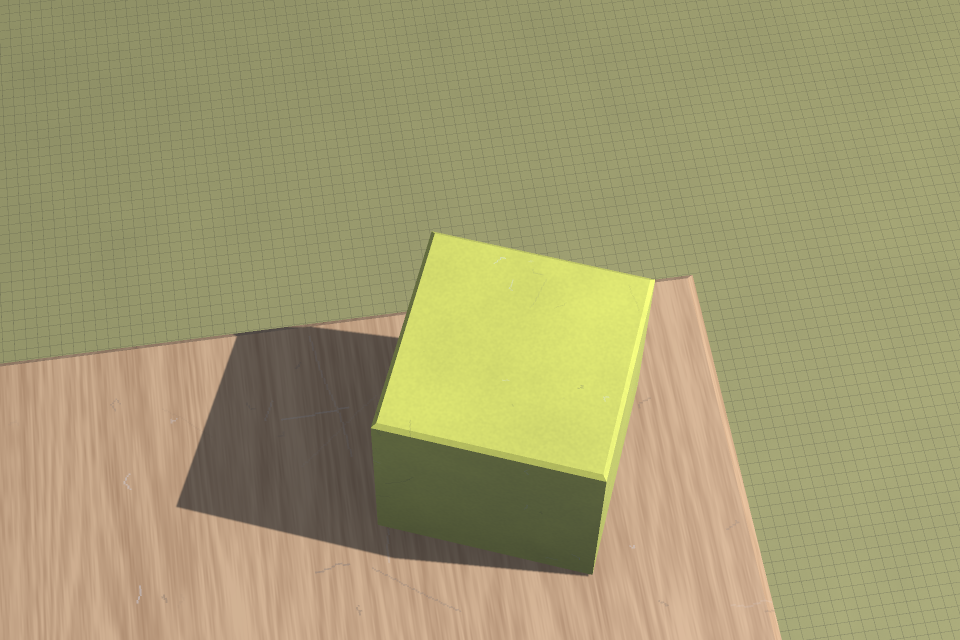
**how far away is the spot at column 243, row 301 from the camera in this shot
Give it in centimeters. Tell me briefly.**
The spot at column 243, row 301 sits 147.5 centimetres from the camera.

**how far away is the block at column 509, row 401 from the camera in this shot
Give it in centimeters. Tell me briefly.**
The block at column 509, row 401 sits 44.6 centimetres from the camera.

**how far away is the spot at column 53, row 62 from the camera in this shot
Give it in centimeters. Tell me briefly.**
The spot at column 53, row 62 sits 158.2 centimetres from the camera.

